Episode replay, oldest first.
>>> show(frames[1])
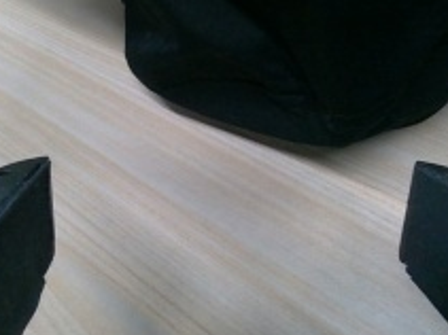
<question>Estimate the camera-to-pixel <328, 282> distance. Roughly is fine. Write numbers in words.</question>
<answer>Fourteen centimetres</answer>
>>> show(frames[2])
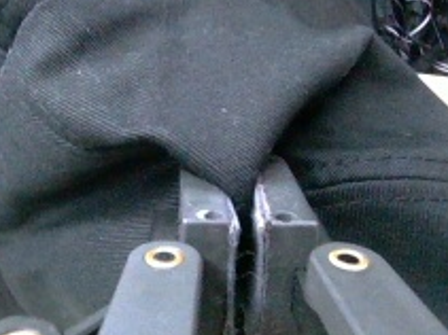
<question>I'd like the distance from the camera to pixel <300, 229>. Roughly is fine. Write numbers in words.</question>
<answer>Eight centimetres</answer>
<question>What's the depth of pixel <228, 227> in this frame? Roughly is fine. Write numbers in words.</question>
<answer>Eight centimetres</answer>
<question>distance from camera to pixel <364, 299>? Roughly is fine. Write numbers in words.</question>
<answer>Six centimetres</answer>
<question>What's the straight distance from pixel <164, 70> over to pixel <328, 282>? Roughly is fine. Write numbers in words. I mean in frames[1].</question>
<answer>Nine centimetres</answer>
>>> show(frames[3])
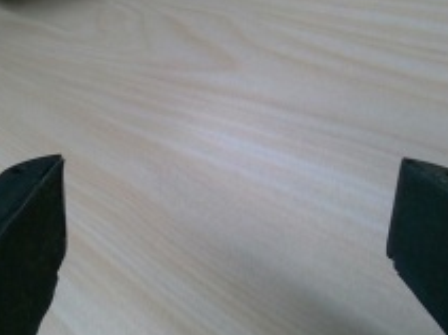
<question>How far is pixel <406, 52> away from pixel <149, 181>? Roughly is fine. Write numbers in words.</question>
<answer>Twelve centimetres</answer>
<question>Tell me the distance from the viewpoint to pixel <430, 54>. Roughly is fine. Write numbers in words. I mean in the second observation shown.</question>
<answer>One hundred seventy-eight centimetres</answer>
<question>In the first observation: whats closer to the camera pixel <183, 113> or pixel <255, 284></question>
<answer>Pixel <255, 284></answer>
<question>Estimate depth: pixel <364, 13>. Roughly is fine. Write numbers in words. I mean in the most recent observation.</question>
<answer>Twenty-one centimetres</answer>
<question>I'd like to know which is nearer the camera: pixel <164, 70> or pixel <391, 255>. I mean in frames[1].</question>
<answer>Pixel <391, 255></answer>
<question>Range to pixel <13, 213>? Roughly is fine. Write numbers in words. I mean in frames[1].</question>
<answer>Seven centimetres</answer>
